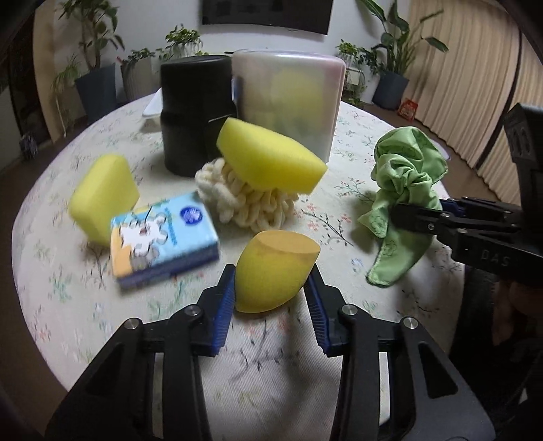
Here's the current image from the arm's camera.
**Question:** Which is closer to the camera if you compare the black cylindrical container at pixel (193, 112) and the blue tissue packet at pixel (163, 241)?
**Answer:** Looking at the black cylindrical container at pixel (193, 112) and the blue tissue packet at pixel (163, 241), what sits nearer the lens is the blue tissue packet.

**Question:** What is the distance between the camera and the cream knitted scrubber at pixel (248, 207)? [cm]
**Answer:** The cream knitted scrubber at pixel (248, 207) lies at roughly 14.0 cm from the camera.

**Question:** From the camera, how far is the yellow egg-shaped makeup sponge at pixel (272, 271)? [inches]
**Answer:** From the lens, the yellow egg-shaped makeup sponge at pixel (272, 271) is about 3.9 in away.

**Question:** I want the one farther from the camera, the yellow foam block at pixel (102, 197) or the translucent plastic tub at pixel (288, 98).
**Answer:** From the camera's viewpoint, the farther of the yellow foam block at pixel (102, 197) and the translucent plastic tub at pixel (288, 98) is the translucent plastic tub.

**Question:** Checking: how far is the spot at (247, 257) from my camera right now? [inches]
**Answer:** The camera sees the spot at (247, 257) at a depth of 4.2 in.

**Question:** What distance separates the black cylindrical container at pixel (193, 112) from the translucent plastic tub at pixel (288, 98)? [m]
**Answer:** Straight-line distance, the black cylindrical container at pixel (193, 112) to the translucent plastic tub at pixel (288, 98): 0.085 m.

